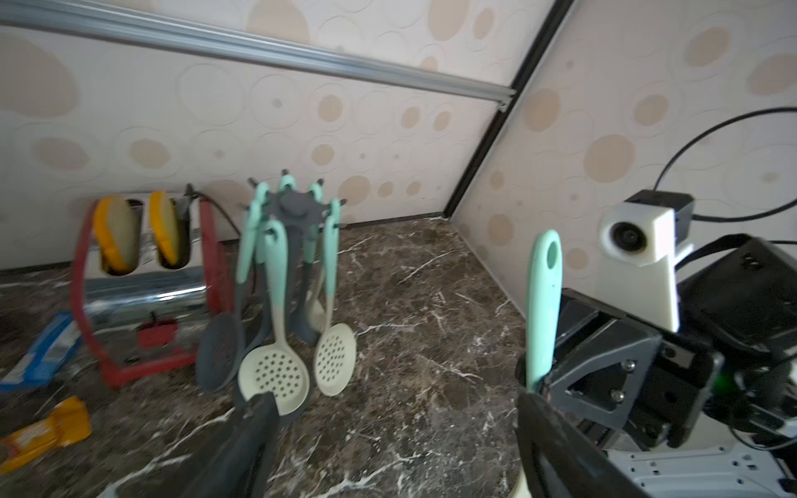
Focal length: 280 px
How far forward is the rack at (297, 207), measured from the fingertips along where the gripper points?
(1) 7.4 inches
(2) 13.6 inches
1
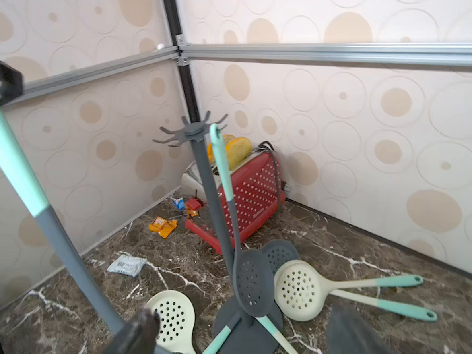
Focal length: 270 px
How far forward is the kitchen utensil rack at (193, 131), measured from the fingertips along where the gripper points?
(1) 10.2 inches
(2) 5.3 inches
1
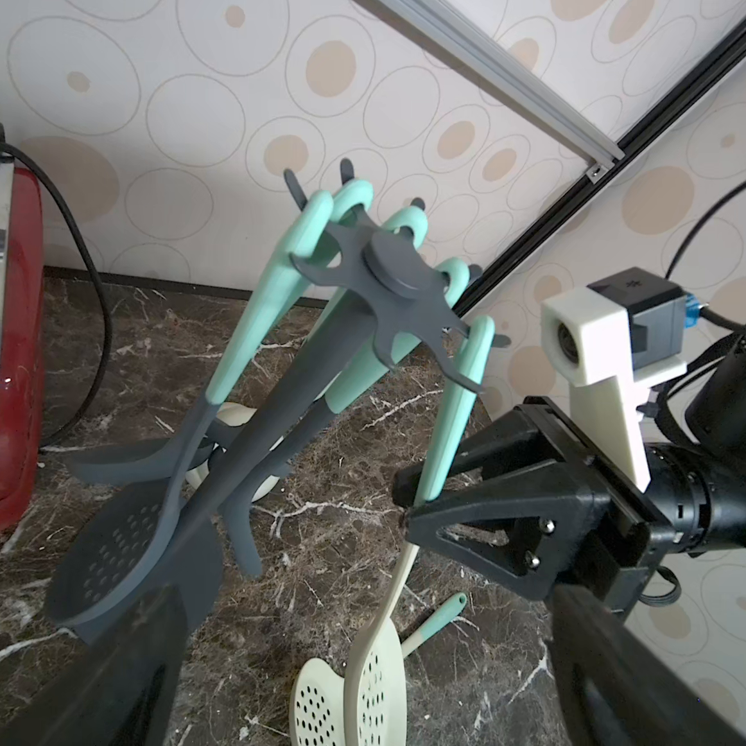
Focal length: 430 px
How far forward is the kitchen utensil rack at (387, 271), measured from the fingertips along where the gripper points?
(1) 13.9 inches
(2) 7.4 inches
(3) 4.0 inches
3
